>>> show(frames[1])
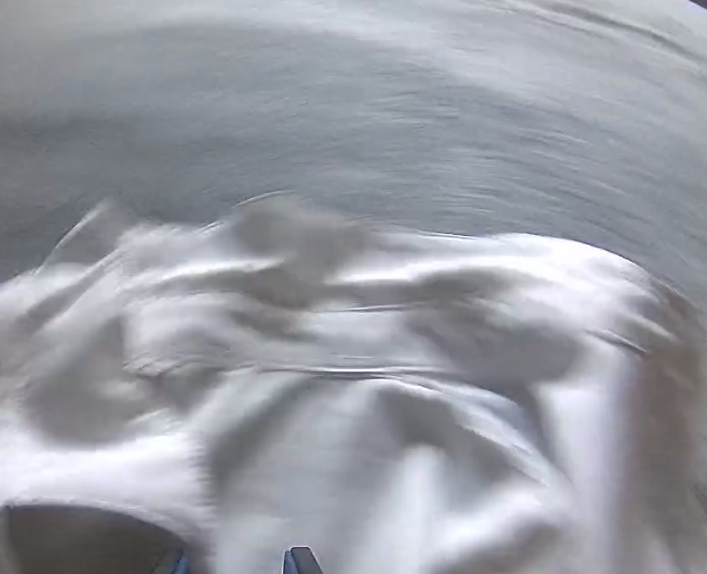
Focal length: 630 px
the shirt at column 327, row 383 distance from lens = 19.2 centimeters.
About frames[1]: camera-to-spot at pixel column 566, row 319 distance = 19.9 centimeters.
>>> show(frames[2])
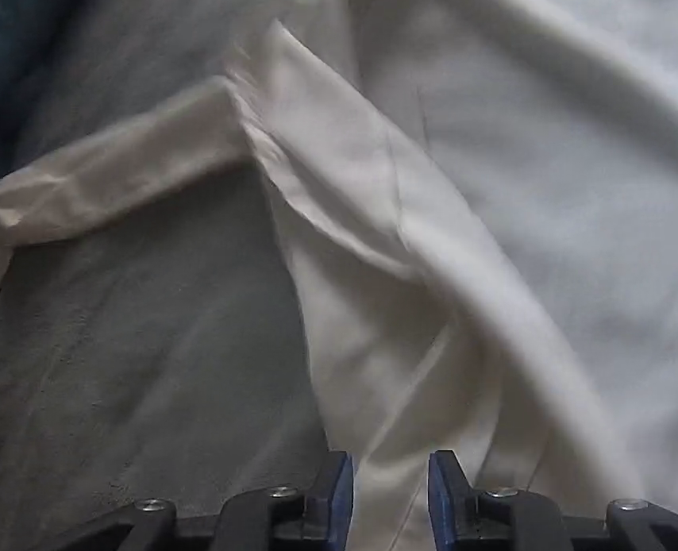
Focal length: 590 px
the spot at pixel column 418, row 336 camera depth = 21.1 centimeters.
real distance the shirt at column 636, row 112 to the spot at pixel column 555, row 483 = 14.9 centimeters.
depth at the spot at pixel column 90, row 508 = 31.9 centimeters.
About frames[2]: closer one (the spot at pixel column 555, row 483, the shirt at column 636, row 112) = The spot at pixel column 555, row 483.
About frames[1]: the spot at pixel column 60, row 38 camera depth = 35.3 centimeters.
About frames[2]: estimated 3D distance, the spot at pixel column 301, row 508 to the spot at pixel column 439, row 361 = 11.2 centimeters.
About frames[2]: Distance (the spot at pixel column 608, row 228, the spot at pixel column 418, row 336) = 8.2 centimeters.
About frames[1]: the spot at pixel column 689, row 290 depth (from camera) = 27.2 centimeters.
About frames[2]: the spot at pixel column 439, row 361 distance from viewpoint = 19.7 centimeters.
